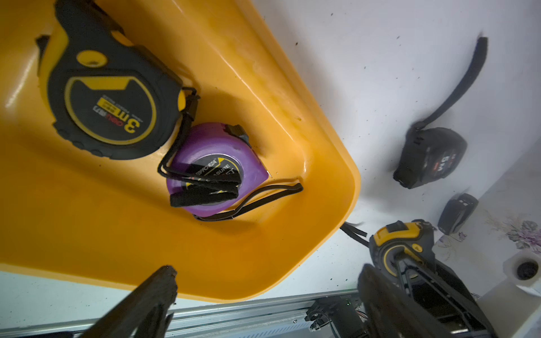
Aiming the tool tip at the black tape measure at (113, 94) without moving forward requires 0.079 m to the left and 0.075 m up.
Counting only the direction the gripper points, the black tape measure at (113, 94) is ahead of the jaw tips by 0.040 m.
